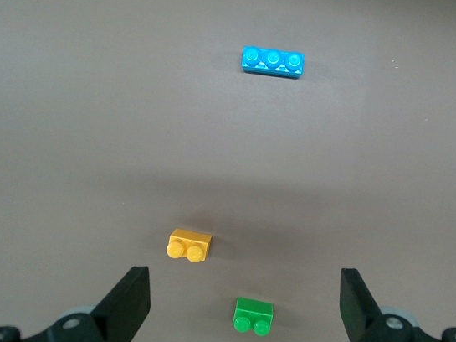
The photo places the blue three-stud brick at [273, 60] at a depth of 48.5 cm.
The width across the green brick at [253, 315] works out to 6.3 cm.
